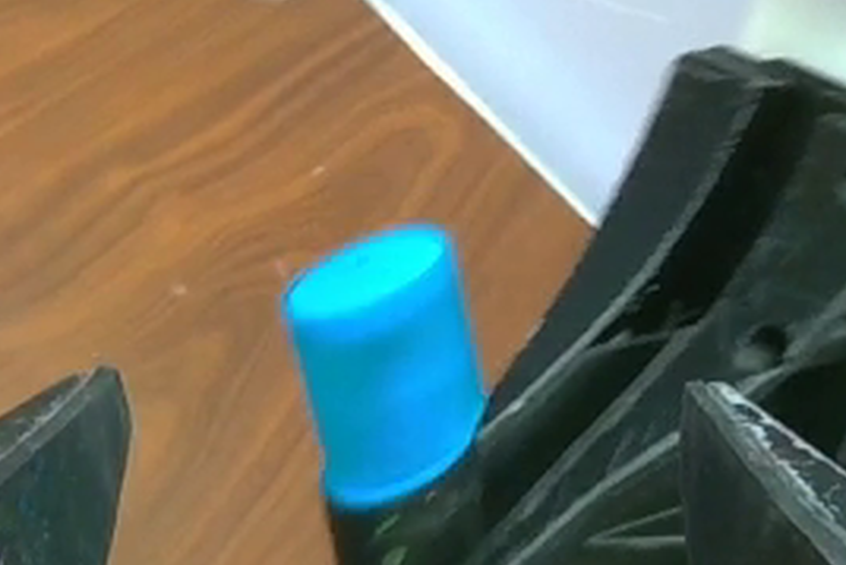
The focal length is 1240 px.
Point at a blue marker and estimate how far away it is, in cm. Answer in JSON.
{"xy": [377, 320], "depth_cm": 16.5}
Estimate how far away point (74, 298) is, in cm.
53.9
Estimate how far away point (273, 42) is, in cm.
71.6
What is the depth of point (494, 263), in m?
0.72
